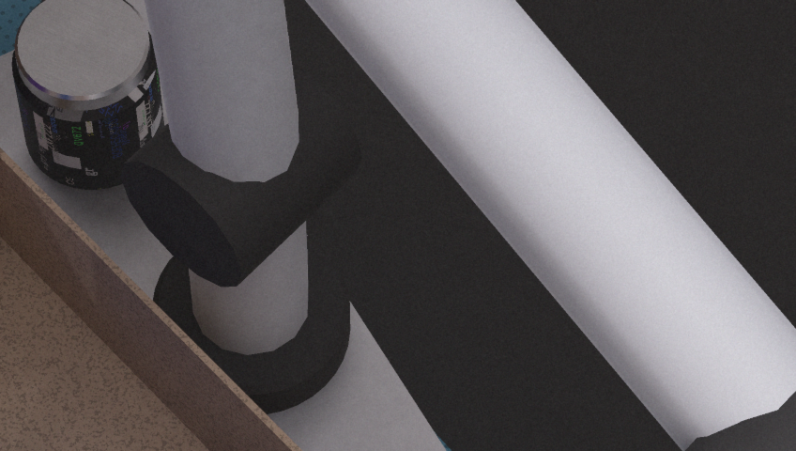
<question>What's the camera depth reading for point [145, 69]? No need to be exact.</question>
<answer>1.7 m.</answer>
<question>What's the camera depth reading for the jar near [85, 88]? No need to be exact.</question>
<answer>1.7 m.</answer>
<question>What's the camera depth reading for point [743, 324]? No need to be exact.</question>
<answer>1.2 m.</answer>
